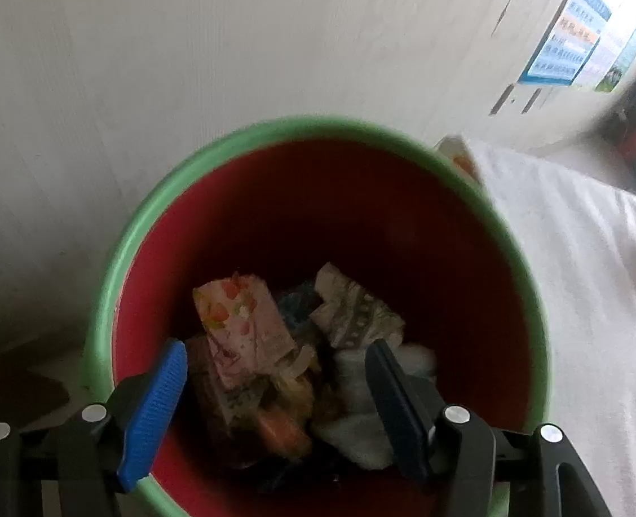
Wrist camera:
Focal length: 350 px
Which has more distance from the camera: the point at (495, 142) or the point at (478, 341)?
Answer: point at (495, 142)
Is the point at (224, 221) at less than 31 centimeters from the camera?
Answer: yes
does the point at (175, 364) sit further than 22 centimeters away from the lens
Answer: no
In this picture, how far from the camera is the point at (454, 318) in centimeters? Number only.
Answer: 22.9
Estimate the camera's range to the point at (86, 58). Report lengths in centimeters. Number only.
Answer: 17.4
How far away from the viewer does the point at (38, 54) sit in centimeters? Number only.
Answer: 14.5
